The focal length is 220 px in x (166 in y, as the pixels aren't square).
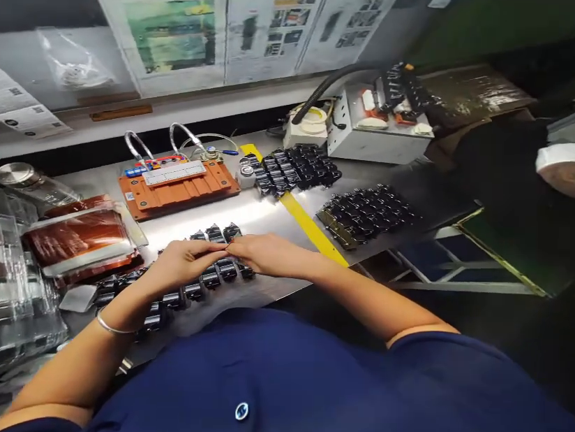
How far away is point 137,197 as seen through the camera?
1.718ft

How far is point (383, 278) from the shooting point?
1.466 m

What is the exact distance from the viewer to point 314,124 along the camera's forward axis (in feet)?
2.455

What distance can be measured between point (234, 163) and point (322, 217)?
1.229 feet

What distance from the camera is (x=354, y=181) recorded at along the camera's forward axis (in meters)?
0.844

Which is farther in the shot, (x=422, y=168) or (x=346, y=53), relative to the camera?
(x=422, y=168)

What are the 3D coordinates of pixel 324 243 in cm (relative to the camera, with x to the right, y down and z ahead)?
(10.5, 11.0, 69.9)

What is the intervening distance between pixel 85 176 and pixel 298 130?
28.42 inches

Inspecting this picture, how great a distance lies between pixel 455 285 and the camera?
40.07 inches

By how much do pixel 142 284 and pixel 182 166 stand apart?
45.5cm

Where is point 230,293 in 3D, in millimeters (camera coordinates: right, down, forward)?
(-151, 268, 569)

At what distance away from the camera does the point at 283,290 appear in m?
0.613

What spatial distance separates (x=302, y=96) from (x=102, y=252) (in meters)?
0.856

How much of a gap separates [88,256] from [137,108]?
50.8 centimetres

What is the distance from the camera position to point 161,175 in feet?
1.773

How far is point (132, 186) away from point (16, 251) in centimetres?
29.9

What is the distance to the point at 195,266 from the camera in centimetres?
27.5

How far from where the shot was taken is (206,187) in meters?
0.592

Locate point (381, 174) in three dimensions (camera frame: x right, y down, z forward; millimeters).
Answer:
(344, -208, 900)
